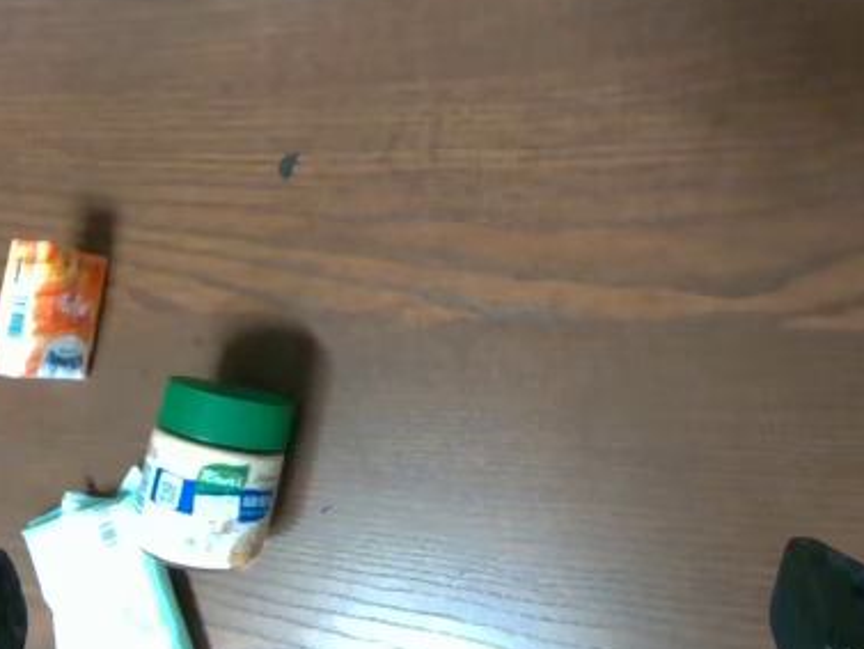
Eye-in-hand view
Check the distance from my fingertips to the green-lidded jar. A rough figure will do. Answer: 0.27 metres
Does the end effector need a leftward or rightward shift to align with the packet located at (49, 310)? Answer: Left
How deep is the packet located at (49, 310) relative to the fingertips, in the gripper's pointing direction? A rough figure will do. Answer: 0.30 metres
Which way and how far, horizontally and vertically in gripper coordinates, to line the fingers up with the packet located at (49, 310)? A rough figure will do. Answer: Left 0.19 metres, then down 0.08 metres
